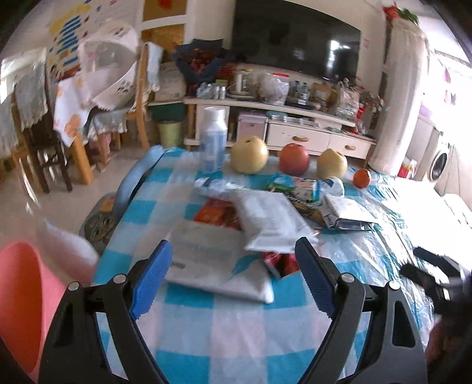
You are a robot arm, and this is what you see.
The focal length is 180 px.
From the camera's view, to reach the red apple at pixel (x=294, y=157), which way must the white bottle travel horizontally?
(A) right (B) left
A
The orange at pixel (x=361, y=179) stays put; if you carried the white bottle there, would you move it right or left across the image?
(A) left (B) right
B
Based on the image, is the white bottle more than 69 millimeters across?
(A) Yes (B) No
B
